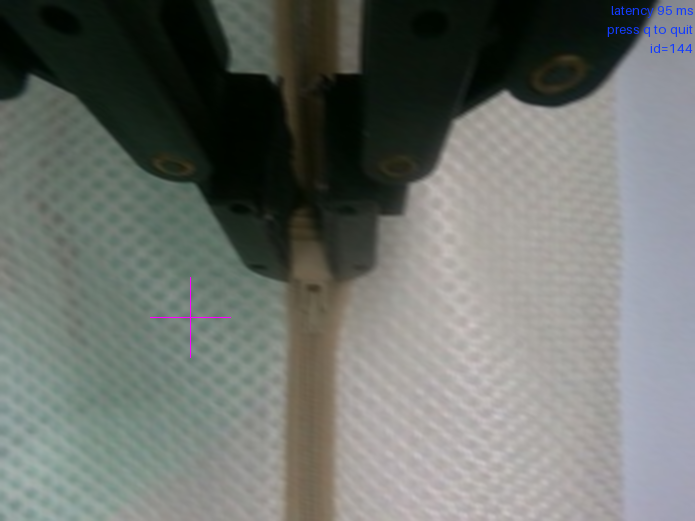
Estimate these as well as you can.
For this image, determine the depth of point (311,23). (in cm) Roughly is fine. Approx. 10 cm
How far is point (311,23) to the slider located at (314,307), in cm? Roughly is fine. Approx. 6 cm
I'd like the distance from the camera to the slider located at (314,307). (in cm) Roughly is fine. Approx. 10 cm
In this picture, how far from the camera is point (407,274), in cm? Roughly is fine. Approx. 12 cm
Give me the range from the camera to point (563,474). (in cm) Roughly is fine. Approx. 12 cm
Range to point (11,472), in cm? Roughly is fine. Approx. 12 cm
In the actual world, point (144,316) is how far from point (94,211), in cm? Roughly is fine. Approx. 3 cm
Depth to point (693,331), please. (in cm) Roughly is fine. Approx. 13 cm
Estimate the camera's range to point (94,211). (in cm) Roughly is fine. Approx. 12 cm
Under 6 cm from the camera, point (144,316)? No
